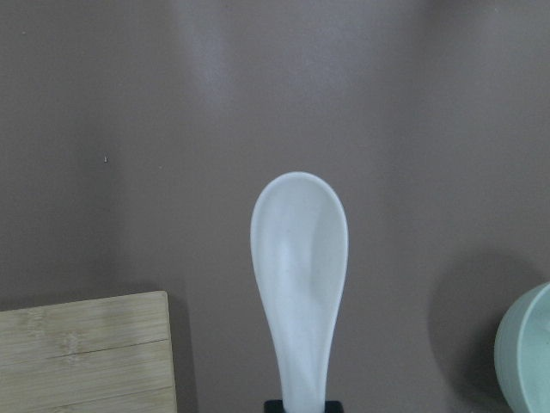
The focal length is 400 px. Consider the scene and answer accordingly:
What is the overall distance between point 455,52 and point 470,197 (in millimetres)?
152

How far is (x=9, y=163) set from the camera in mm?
297

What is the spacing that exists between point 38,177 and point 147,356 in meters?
0.156

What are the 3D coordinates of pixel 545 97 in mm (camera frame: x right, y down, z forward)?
(279, -115, 411)

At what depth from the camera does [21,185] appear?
295 mm

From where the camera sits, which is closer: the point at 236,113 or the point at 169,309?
the point at 169,309

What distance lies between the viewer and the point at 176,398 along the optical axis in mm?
281

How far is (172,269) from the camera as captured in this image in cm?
30.1

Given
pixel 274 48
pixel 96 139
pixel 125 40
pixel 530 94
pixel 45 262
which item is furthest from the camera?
pixel 530 94

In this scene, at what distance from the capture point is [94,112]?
318 mm

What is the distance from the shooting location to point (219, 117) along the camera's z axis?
1.106ft

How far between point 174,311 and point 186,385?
2.07 inches

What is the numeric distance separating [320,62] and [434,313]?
24.2cm

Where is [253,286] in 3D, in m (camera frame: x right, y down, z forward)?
(-0.017, 0.060, 0.309)

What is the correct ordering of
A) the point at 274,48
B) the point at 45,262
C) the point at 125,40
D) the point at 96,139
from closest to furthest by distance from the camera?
the point at 45,262 < the point at 96,139 < the point at 125,40 < the point at 274,48

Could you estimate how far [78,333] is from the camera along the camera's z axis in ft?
0.876

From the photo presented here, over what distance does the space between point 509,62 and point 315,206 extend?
35.7cm

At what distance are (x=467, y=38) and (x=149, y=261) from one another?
1.238 ft

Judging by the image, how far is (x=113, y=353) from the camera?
0.268 metres

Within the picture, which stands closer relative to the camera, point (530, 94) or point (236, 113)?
point (236, 113)

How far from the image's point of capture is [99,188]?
30.5 cm

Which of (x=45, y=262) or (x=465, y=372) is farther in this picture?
(x=465, y=372)

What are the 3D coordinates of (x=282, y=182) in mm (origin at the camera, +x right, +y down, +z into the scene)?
(3, -12, 179)
